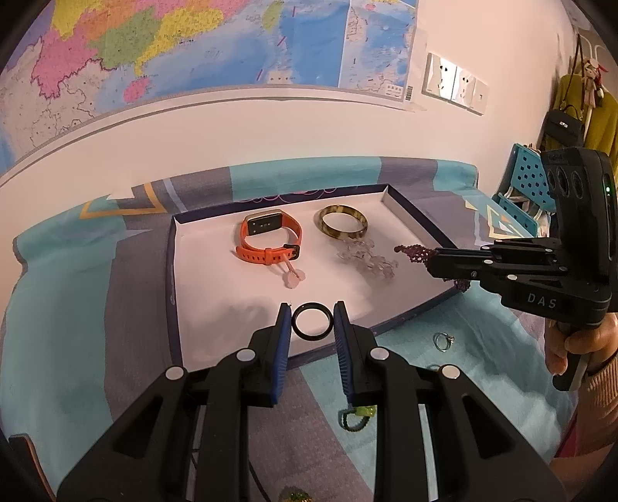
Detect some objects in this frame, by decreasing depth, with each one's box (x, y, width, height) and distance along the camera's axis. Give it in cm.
1. white wall socket: [469, 79, 20, 36], 38.5 cm
2. white wall socket: [451, 67, 25, 41], 33.2 cm
3. white wall socket: [423, 53, 34, 47], 30.9 cm
4. green brown bangle: [318, 205, 50, 35], 27.5 cm
5. orange smart watch: [236, 209, 66, 56], 25.3 cm
6. white shallow box: [173, 191, 279, 180], 19.9 cm
7. green hair tie: [338, 405, 39, 27], 13.5 cm

